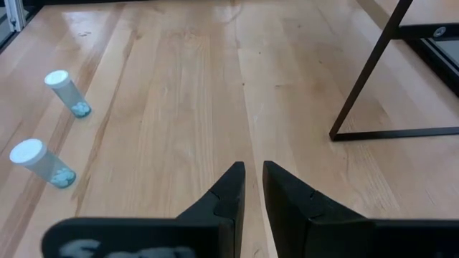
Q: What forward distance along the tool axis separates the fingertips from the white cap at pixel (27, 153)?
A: 9.3 cm in the pointing direction.
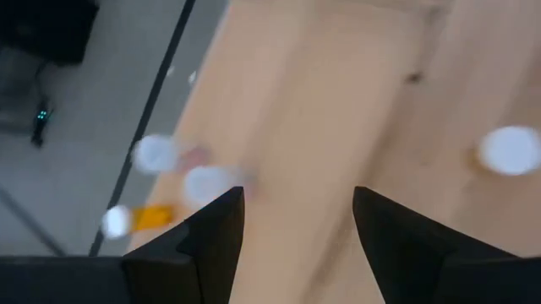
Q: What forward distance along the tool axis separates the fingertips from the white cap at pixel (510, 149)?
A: 13.8 cm in the pointing direction.
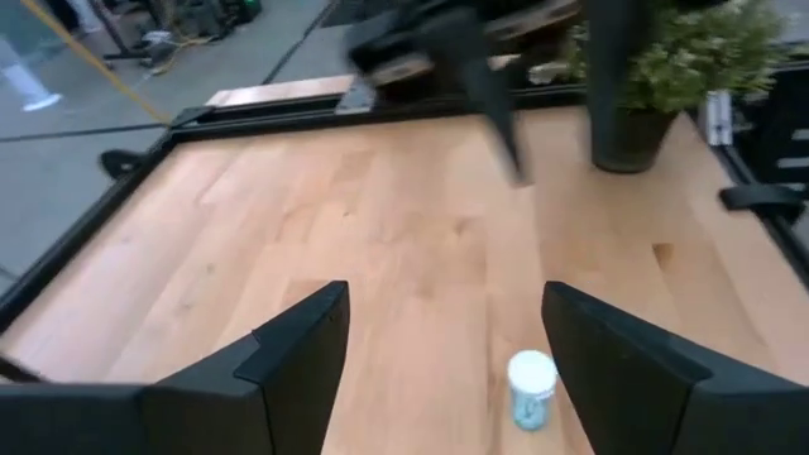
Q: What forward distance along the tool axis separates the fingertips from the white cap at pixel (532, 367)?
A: 9.5 cm in the pointing direction.
